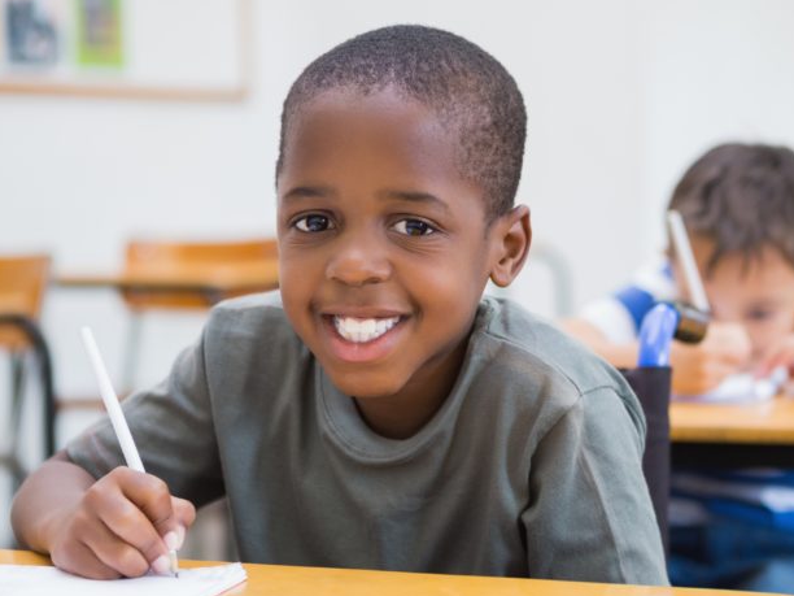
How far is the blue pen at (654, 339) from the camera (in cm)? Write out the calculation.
Edge pixels: (663, 302), (650, 368)
Real size across the line of sight ≈ 5.3 cm
Size in pixels = √((663 - 650)² + (368 - 302)²) = 67 px
Focal length ≈ 1630 px
Distance from the camera = focal length · real size / size in pixels = 1630 · 5.3 / 67 = 128.9 cm
